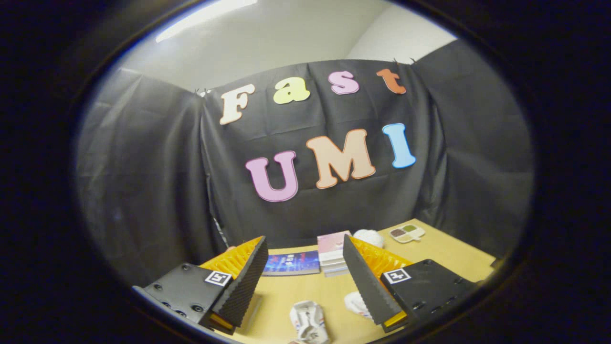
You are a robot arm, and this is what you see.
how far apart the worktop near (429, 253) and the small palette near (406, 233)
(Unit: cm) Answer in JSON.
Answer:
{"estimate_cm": 20.7}
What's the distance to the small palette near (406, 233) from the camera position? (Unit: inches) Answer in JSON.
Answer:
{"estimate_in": 24.3}
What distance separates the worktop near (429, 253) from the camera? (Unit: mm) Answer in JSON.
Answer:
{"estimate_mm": 413}
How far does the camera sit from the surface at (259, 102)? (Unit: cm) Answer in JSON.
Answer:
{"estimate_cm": 88.0}
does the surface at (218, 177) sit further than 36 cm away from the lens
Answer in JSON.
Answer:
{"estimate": true}
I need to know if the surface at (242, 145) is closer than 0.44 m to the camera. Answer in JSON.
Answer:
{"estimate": false}
